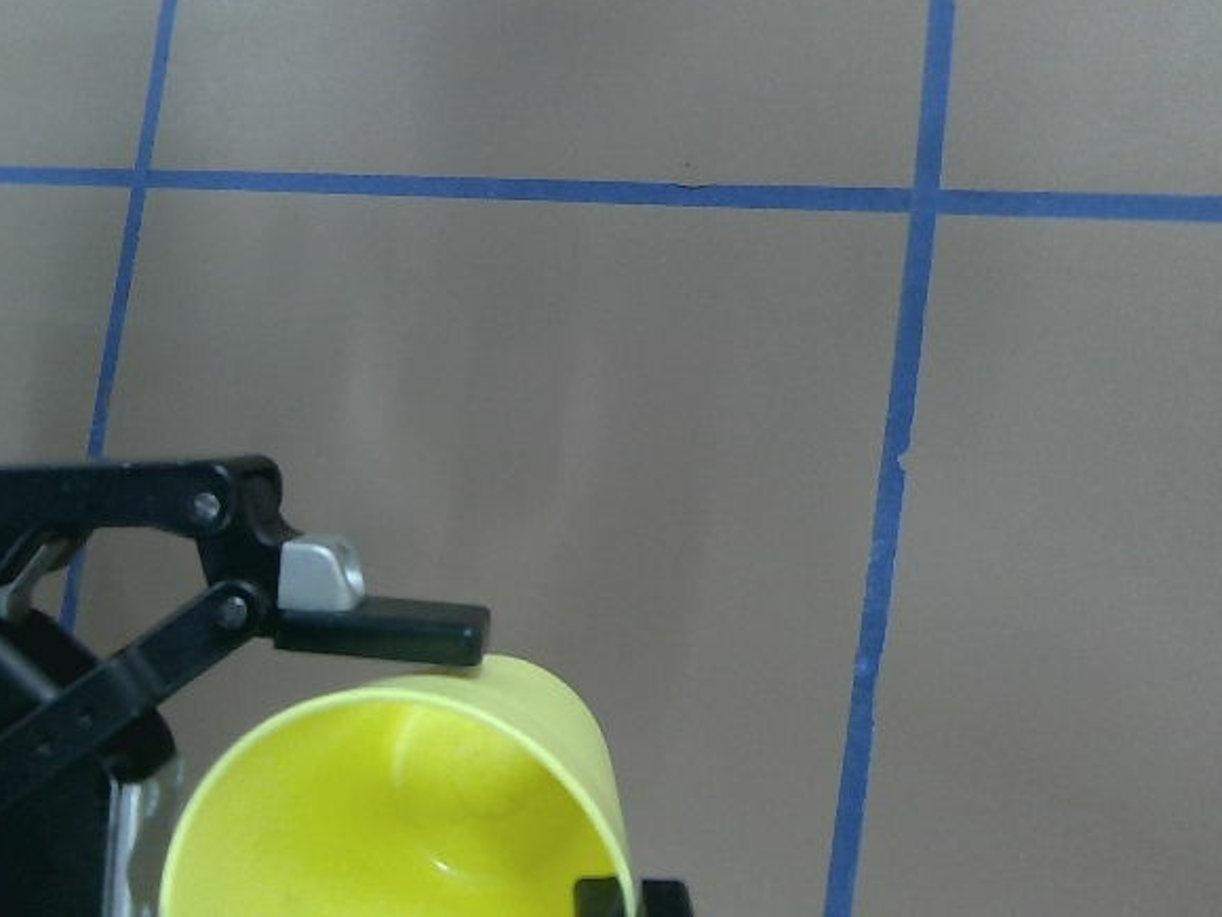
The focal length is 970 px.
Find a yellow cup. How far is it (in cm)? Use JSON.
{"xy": [443, 791], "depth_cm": 22.6}
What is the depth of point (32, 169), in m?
0.556
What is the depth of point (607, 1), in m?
0.446
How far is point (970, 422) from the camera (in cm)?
37.6
